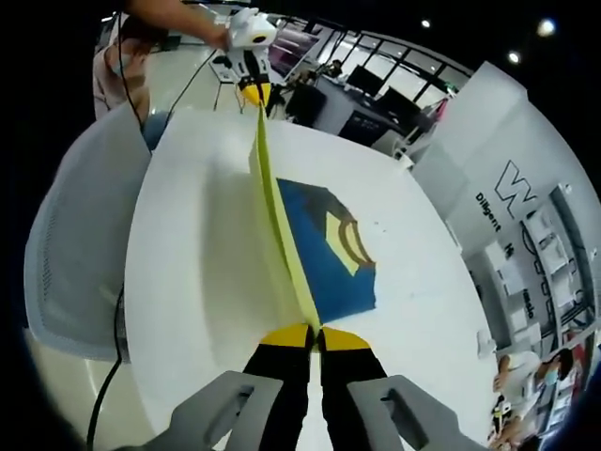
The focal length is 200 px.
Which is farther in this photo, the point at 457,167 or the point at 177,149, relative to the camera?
the point at 457,167

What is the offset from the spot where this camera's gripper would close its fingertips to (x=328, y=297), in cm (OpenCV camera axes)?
(1.7, 5.4, 21.1)

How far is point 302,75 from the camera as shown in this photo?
10.500ft

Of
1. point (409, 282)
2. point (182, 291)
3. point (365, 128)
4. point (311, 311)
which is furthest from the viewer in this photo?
point (365, 128)

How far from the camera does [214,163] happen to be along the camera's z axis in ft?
1.313

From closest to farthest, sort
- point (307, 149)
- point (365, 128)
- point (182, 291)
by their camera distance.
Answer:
point (182, 291)
point (307, 149)
point (365, 128)

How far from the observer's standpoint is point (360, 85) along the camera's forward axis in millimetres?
2237

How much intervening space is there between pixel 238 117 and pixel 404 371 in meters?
0.857

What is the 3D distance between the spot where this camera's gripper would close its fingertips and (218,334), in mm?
196

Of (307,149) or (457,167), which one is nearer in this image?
(307,149)

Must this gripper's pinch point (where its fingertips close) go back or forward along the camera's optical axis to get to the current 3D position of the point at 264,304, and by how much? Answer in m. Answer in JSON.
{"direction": "forward", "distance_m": 0.162}

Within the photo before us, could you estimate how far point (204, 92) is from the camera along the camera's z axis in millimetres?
2048

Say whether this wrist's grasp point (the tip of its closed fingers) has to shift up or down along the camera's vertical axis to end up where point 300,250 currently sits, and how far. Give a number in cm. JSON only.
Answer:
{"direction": "up", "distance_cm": 2.7}

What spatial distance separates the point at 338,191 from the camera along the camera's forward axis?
549mm

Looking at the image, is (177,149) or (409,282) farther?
(409,282)

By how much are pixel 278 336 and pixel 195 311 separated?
213mm

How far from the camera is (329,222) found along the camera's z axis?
0.456 metres

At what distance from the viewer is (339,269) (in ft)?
1.281

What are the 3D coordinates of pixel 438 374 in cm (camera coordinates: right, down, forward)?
(33.0, 36.6, 34.6)

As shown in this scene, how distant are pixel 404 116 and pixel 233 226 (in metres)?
2.925

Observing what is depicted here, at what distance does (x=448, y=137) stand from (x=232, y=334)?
2807 mm

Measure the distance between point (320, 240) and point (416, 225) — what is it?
46.1 centimetres

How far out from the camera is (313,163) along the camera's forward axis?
0.575m

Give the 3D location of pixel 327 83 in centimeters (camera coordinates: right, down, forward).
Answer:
(20.3, -205.2, 210.9)

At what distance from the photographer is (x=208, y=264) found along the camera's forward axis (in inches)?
11.07

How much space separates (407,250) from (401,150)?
7.084 feet

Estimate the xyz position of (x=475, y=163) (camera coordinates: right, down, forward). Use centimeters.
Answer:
(199.3, -87.9, 169.4)
